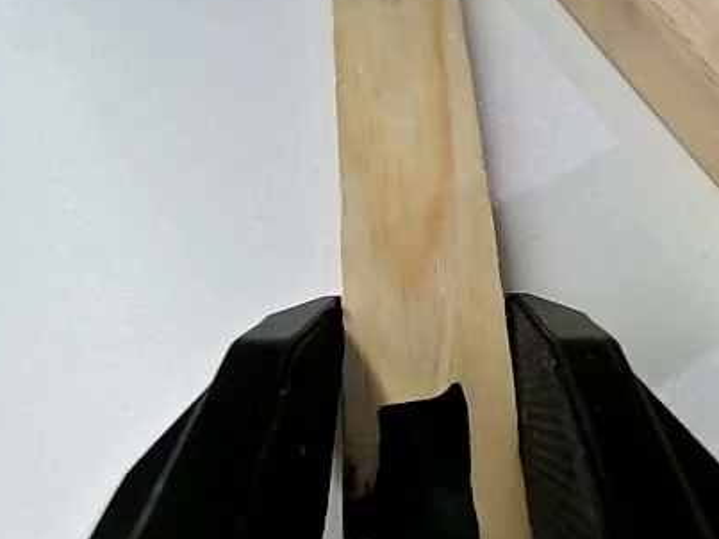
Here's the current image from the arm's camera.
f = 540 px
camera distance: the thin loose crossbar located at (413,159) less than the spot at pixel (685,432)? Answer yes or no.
no
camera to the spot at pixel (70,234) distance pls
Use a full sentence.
The distance between the camera and the spot at pixel (70,234) comes out to 12.1 centimetres.
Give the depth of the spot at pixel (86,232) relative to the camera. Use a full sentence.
The camera sees the spot at pixel (86,232) at a depth of 12.1 centimetres.
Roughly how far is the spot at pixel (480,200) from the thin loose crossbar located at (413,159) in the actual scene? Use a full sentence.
The Euclidean distance from the spot at pixel (480,200) to the thin loose crossbar located at (413,159) measures 1.5 centimetres.
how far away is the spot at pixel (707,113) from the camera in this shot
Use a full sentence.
The estimated depth of the spot at pixel (707,113) from the camera is 9.9 centimetres.
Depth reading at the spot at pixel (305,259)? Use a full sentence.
The z-distance from the camera to the spot at pixel (305,259) is 11.6 centimetres.
